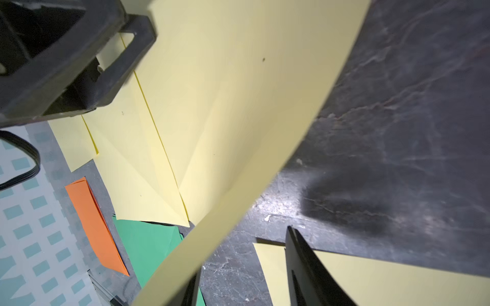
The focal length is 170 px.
- At what distance from the camera does the pale yellow sheet at column 376, row 283 appear, in centimetres?
= 9
- Is the pale yellow sheet at column 376, row 283 positioned to the left or right of the gripper in this frame?
= right
